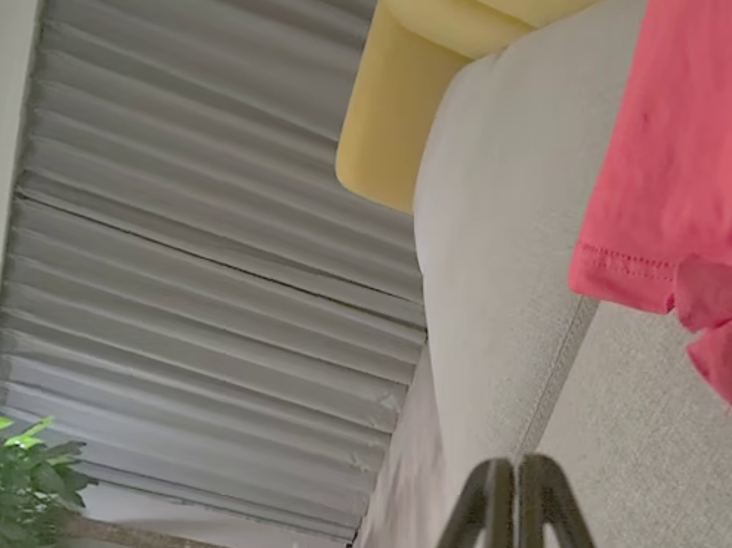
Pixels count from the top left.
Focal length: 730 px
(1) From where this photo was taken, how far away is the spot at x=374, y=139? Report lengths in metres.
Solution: approximately 2.82 metres
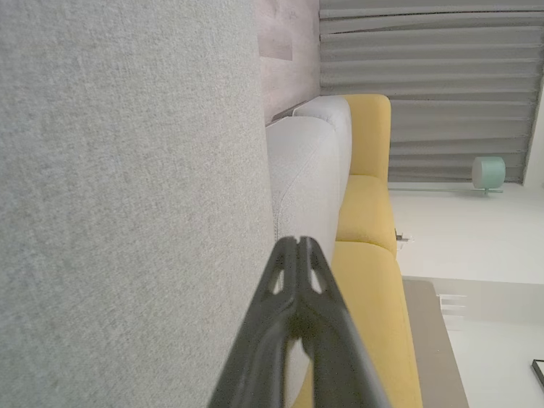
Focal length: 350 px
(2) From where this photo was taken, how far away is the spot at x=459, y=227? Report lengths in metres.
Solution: approximately 2.49 metres
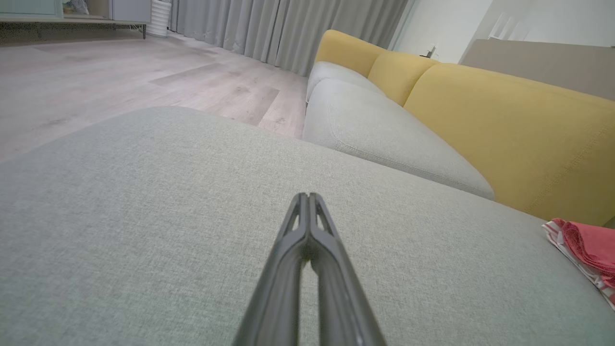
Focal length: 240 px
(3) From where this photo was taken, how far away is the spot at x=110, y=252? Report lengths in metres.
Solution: approximately 0.16 metres
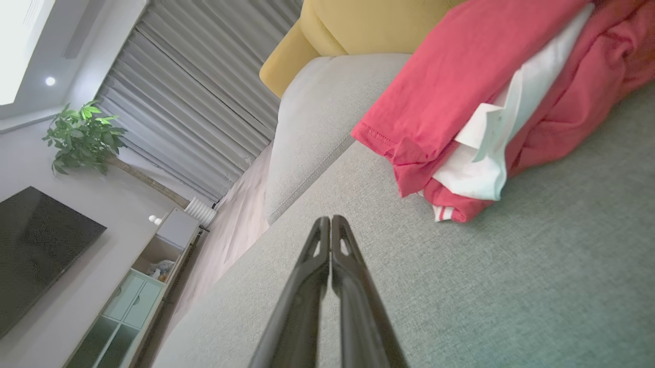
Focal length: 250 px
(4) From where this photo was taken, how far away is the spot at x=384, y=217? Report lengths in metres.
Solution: approximately 0.22 metres
